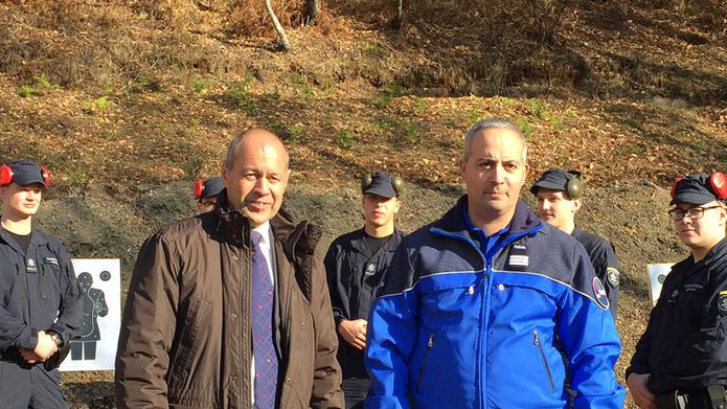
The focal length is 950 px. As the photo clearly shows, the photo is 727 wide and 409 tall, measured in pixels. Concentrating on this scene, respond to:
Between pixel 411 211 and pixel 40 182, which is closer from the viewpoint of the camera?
pixel 40 182

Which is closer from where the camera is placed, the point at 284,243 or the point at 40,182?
the point at 284,243

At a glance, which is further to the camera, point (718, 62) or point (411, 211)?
point (718, 62)

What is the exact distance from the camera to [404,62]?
20787 mm

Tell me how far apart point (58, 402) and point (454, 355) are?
2.94 metres

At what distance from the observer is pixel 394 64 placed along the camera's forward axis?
20.7 meters

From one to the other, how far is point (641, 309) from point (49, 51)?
12928 millimetres

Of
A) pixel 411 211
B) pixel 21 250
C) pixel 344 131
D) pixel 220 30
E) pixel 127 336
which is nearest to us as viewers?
pixel 127 336

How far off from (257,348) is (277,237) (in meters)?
0.41

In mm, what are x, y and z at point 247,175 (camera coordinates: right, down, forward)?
(-386, -96, 3160)

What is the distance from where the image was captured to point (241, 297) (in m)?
3.15

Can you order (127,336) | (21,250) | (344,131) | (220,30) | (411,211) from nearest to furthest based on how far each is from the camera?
(127,336) < (21,250) < (411,211) < (344,131) < (220,30)

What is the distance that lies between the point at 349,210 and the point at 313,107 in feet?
15.0

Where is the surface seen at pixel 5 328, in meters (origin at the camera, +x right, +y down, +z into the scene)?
(-1.84, 0.64, 4.85)

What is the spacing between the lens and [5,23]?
65.8 ft

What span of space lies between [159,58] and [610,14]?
1099 cm

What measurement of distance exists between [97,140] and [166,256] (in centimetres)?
1294

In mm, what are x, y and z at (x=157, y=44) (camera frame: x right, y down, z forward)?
(-4280, -3312, 19907)

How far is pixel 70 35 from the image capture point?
65.4 feet

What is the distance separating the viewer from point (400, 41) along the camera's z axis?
21631mm

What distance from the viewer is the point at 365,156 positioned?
15716 mm

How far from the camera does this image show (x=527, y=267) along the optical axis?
10.3ft

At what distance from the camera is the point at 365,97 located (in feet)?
62.0
